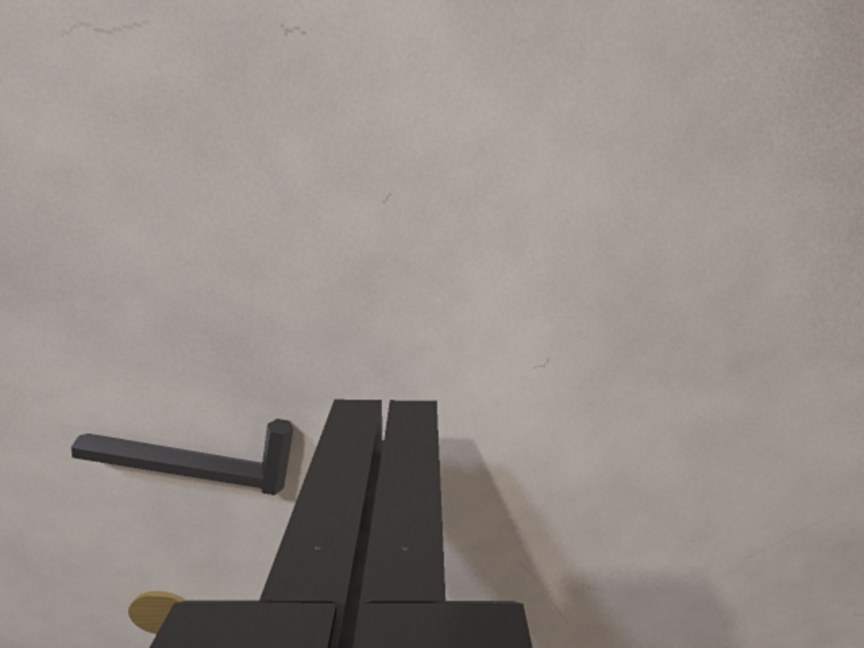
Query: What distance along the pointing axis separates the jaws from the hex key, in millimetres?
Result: roughly 12 millimeters
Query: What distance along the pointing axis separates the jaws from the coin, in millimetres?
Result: roughly 13 millimeters
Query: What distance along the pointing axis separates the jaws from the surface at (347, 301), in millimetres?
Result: roughly 20 millimeters
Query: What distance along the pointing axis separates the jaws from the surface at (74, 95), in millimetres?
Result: roughly 19 millimeters
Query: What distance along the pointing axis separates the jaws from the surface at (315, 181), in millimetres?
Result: roughly 20 millimeters
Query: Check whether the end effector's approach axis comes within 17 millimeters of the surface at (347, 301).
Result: no
